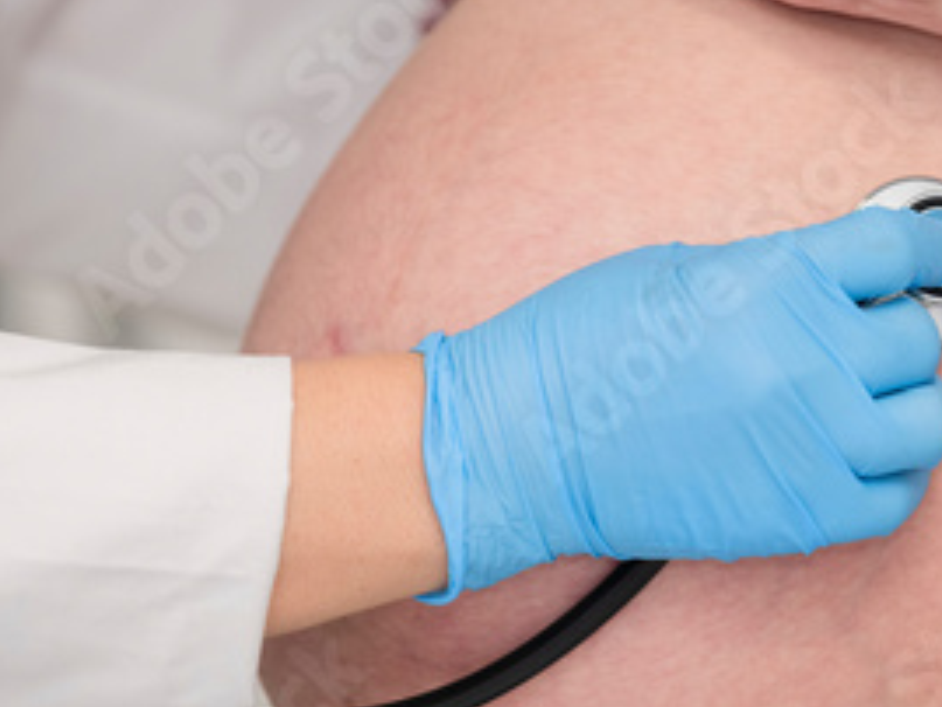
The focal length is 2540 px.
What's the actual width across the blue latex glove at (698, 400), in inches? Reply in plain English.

The width of the blue latex glove at (698, 400) is 3.5 in.

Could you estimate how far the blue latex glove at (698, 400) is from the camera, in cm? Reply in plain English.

From the viewpoint of this photo, the blue latex glove at (698, 400) is 70.2 cm away.

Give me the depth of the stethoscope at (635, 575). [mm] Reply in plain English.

In this image, the depth of the stethoscope at (635, 575) is roughly 719 mm.

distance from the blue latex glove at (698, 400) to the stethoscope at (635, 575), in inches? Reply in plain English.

The stethoscope at (635, 575) lies at a distance from the blue latex glove at (698, 400) of about 2.2 in.

